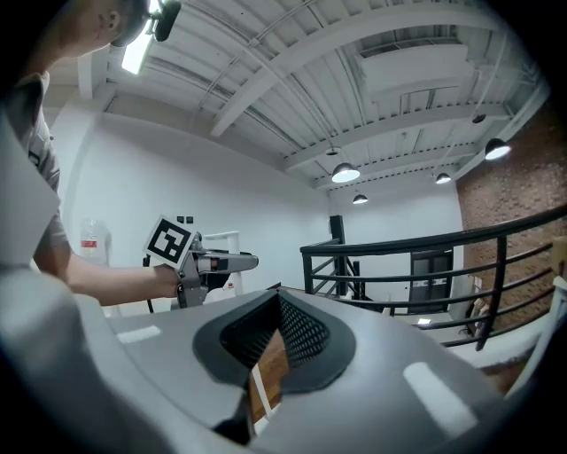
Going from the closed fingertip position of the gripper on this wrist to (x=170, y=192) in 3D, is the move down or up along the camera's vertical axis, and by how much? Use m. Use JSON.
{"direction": "up", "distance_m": 0.433}

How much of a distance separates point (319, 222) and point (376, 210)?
258.1cm

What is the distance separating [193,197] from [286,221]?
80.54 inches

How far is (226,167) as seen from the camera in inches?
79.86

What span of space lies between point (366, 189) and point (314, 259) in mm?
3799

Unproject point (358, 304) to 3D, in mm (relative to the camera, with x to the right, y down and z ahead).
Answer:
(539, 561, 763)

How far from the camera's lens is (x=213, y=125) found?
5.743 feet

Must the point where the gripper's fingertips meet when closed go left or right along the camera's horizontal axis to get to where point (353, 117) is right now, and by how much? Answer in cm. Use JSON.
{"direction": "right", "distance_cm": 133.1}

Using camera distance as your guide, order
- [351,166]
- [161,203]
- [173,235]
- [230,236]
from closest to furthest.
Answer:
[173,235] → [230,236] → [161,203] → [351,166]

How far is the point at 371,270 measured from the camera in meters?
4.851

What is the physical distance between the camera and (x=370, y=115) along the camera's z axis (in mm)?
1746

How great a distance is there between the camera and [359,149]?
2838mm

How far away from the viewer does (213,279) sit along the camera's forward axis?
0.796 ft

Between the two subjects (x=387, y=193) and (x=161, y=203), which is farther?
(x=387, y=193)

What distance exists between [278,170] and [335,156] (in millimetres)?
1600

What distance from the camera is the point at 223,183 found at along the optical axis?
1.982 metres

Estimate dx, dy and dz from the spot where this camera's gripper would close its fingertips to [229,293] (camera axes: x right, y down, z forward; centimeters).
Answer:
(-64.8, 84.3, 144.0)

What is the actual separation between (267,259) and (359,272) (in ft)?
7.417

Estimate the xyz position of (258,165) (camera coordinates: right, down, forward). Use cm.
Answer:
(-44.4, -118.0, 258.4)

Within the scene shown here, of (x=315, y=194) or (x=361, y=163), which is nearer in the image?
(x=361, y=163)

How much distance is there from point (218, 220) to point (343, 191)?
549.2cm

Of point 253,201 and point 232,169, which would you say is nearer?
point 232,169

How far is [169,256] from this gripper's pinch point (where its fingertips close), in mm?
165

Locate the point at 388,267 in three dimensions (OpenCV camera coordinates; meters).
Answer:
(4.452, 1.811, 4.475)

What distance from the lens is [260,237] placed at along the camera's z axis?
2.471 m

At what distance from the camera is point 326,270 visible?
14.613 feet

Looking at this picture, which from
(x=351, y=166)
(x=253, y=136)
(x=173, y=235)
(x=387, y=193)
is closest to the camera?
(x=173, y=235)
